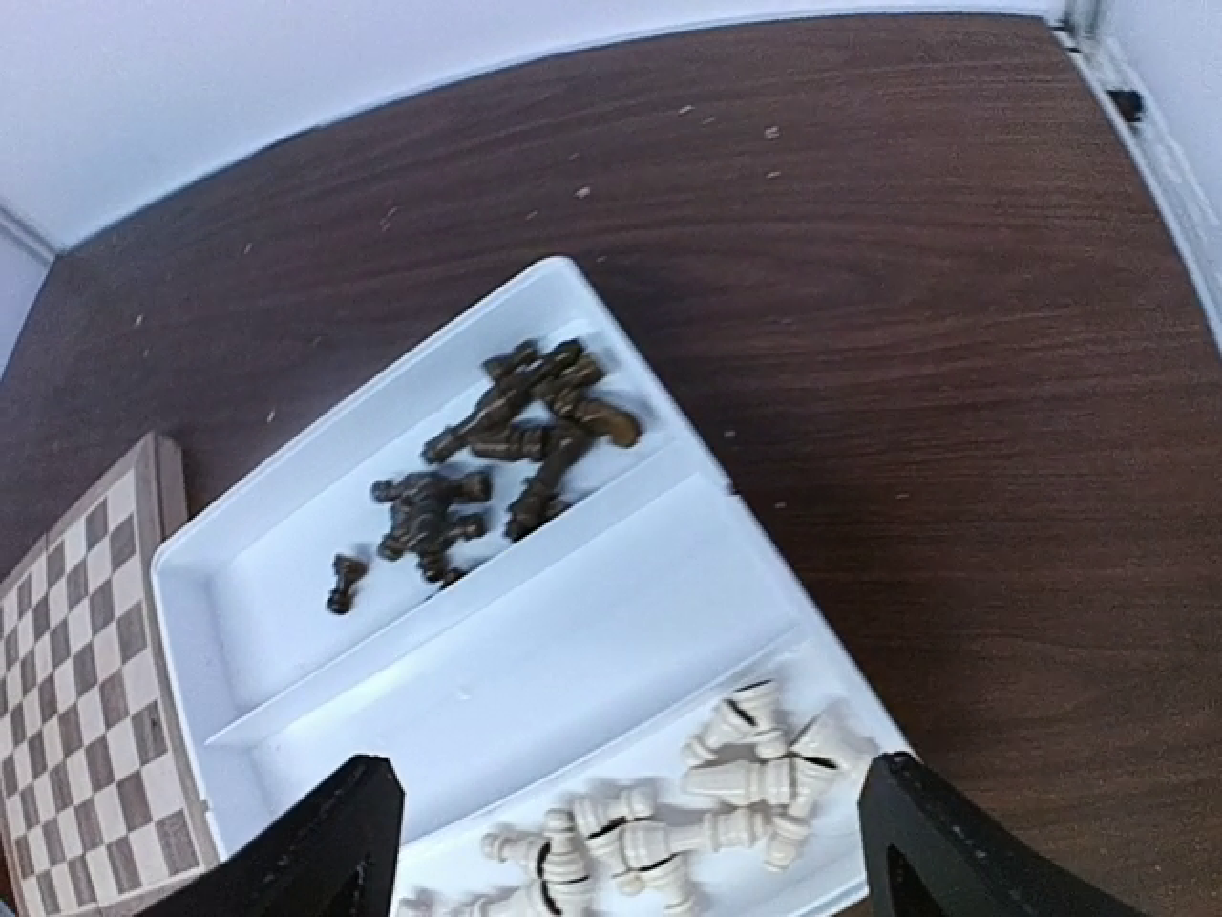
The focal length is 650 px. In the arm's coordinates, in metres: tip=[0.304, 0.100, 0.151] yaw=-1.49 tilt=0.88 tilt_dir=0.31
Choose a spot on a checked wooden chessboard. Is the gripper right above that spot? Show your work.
Checked wooden chessboard: at (104, 810)
Where the gripper would land: (731, 763)
Offset right in the image ≈ -0.343 m
Offset up in the image ≈ -0.065 m
Image right, in the arm's axes = (cos(yaw), sin(yaw)) = (cos(-1.49), sin(-1.49)) = (0.081, -0.997)
Image up, in the arm's axes = (-sin(yaw), cos(yaw)) = (0.997, 0.081)
Move = offset right × image right + offset up × image up = -0.343 × (0.081, -0.997) + (-0.065) × (0.997, 0.081) = (-0.093, 0.337) m
Goal = tip + move = (0.304, 0.100) + (-0.093, 0.337) = (0.211, 0.437) m
Length of the move = √((-0.093)² + 0.337²) = 0.350 m
Lined up (within 0.02 m)? 0.350 ≥ 0.02, so no
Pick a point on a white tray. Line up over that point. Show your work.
White tray: at (558, 673)
Where the gripper would land: (731, 763)
Offset right in the image ≈ -0.067 m
Offset up in the image ≈ 0.037 m
Image right, in the arm's axes = (cos(yaw), sin(yaw)) = (cos(-1.49), sin(-1.49)) = (0.081, -0.997)
Image up, in the arm's axes = (-sin(yaw), cos(yaw)) = (0.997, 0.081)
Move = offset right × image right + offset up × image up = -0.067 × (0.081, -0.997) + 0.037 × (0.997, 0.081) = (0.031, 0.070) m
Goal = tip + move = (0.304, 0.100) + (0.031, 0.070) = (0.335, 0.170) m
Length of the move = √(0.031² + 0.070²) = 0.077 m
Lined up before the move (within 0.02 m)? 0.077 ≥ 0.02, so no
